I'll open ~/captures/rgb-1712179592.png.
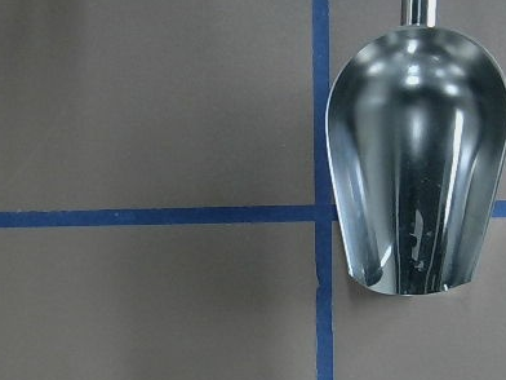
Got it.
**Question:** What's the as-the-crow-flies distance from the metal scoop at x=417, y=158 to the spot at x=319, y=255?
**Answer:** 84 millimetres

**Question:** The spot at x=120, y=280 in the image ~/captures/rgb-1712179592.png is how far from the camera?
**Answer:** 372 millimetres

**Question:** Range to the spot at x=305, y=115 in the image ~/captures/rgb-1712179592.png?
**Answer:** 365 millimetres

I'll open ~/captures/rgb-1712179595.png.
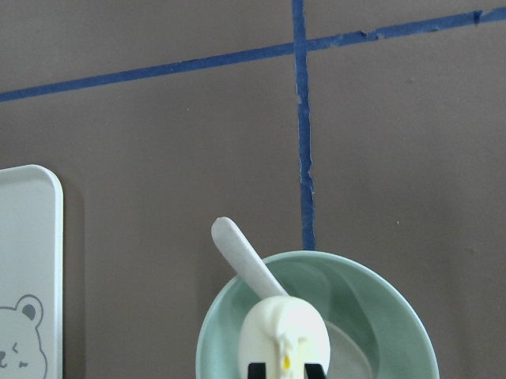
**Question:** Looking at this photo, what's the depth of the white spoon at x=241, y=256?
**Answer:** 225 millimetres

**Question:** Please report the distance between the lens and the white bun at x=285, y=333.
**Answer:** 178 millimetres

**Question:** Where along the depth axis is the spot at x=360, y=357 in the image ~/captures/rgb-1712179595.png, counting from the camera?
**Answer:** 250 millimetres

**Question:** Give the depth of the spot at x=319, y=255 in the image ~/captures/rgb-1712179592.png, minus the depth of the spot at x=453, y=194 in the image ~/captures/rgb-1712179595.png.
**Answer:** 103 millimetres

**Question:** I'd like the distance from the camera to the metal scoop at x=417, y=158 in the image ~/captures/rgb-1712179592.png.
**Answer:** 318 millimetres

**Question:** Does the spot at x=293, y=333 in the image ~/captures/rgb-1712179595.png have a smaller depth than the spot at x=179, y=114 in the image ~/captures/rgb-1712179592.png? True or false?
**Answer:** True

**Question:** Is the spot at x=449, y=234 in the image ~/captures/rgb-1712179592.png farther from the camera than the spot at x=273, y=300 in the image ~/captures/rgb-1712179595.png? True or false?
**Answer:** True

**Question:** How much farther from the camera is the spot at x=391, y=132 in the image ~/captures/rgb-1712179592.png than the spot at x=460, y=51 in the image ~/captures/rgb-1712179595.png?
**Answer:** 56 millimetres

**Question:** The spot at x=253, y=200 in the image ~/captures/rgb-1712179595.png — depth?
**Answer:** 290 millimetres

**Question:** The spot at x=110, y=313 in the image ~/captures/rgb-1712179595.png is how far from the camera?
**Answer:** 311 millimetres

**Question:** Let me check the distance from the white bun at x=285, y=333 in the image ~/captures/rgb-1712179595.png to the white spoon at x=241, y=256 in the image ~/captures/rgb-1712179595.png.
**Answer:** 60 millimetres

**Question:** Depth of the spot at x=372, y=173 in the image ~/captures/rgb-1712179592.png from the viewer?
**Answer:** 325 millimetres

